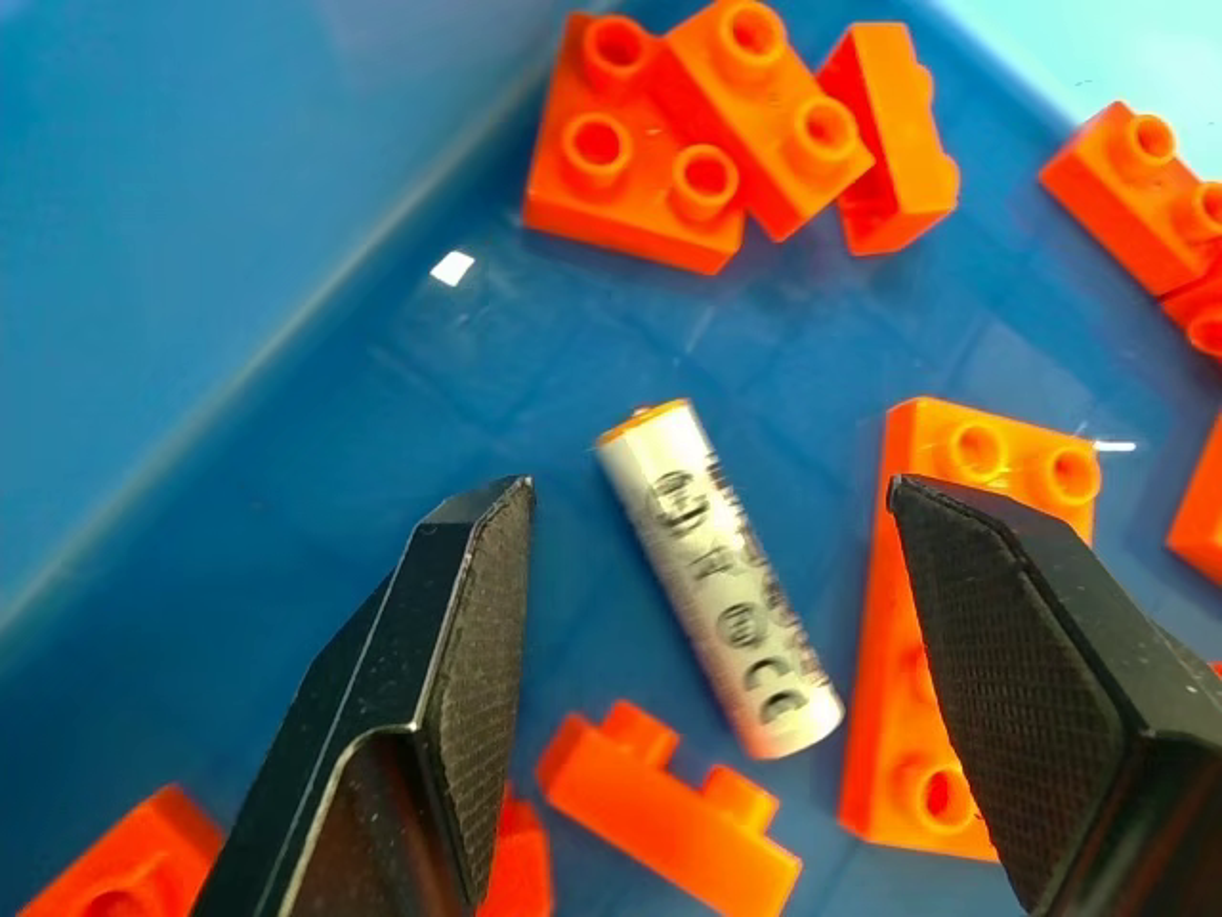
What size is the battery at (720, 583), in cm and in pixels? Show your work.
Actual span: about 5.1 cm
Edge pixels: (635, 414), (804, 748)
Span in the image = sqrt((804 - 635)^2 + (748 - 414)^2) = 374 px
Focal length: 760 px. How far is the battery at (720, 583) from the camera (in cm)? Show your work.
Depth = focal length * actual span / span in the image = 760 * 5.1 / 374 = 10.4 cm
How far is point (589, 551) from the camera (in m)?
0.111
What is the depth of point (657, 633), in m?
0.111
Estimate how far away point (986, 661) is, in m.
0.076
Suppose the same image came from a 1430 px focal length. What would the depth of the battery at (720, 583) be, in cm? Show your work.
Depth = focal length * actual span / span in the image = 1430 * 5.1 / 374 = 19.5 cm
